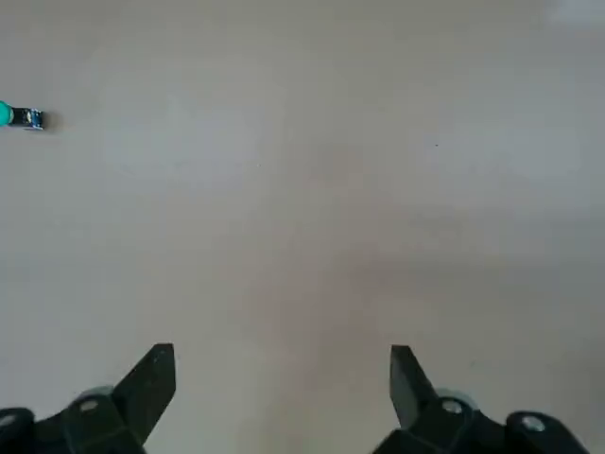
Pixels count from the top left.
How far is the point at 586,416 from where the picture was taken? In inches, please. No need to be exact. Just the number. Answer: 26
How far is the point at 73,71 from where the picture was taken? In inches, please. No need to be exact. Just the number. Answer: 24
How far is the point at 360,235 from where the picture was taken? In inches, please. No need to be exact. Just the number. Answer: 25
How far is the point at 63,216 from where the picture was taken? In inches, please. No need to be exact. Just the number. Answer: 25
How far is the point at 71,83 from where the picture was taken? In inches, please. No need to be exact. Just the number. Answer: 24
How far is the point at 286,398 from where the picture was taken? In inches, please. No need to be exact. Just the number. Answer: 26
